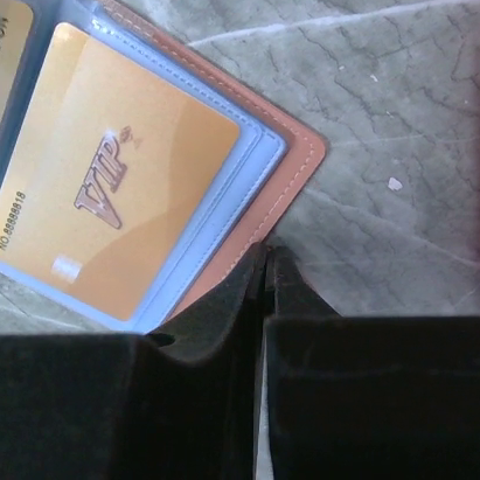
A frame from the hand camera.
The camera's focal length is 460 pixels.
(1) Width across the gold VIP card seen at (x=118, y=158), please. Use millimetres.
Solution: 54 millimetres
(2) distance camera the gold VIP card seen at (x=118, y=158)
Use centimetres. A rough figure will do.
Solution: 13 centimetres
